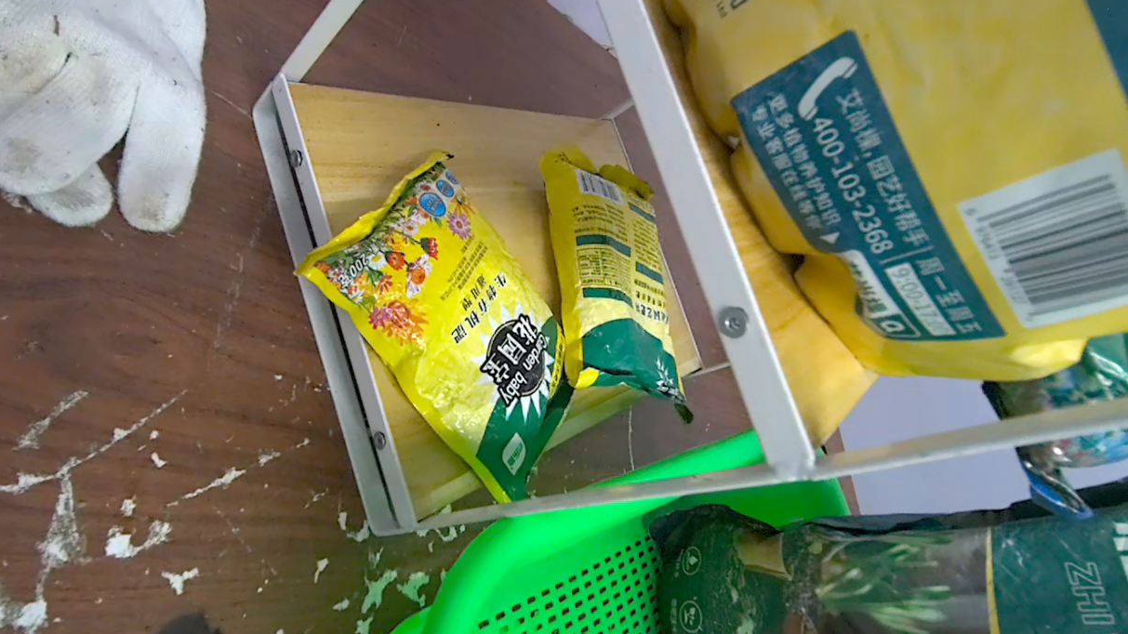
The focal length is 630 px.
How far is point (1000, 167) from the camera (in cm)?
12.6
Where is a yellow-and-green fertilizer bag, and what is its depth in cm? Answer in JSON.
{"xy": [603, 215], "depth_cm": 38.7}
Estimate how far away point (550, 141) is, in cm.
43.3
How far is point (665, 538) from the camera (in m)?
0.415
